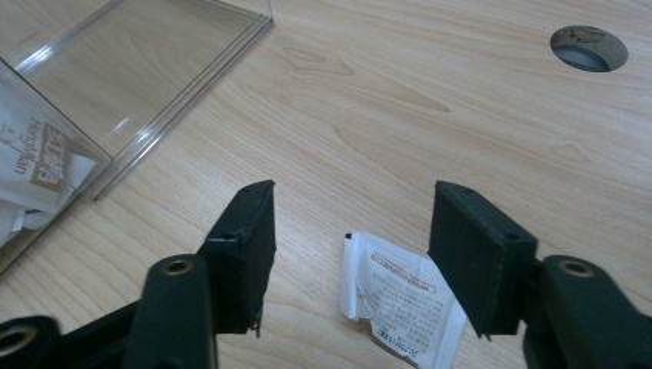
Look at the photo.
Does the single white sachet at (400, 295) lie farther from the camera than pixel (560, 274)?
Yes
